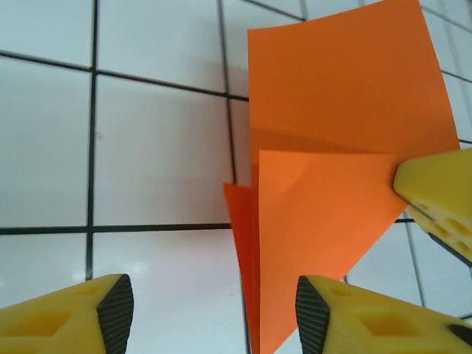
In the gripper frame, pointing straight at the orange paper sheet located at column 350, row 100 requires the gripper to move up.
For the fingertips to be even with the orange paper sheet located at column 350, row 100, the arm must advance 0.096 metres.
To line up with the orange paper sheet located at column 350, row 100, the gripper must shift right.
